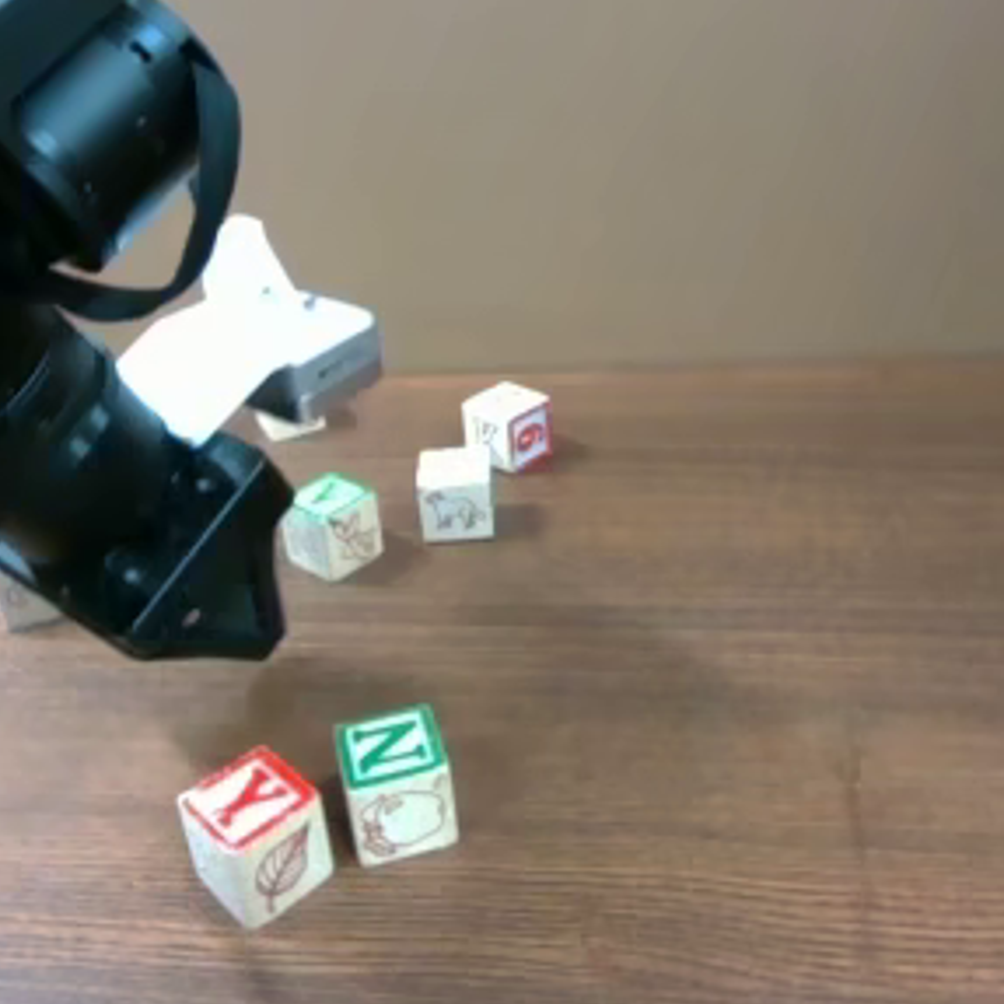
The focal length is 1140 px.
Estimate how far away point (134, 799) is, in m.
0.363
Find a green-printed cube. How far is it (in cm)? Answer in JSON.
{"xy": [397, 771], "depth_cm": 32.3}
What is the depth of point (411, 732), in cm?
33.7
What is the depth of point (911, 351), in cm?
63.1
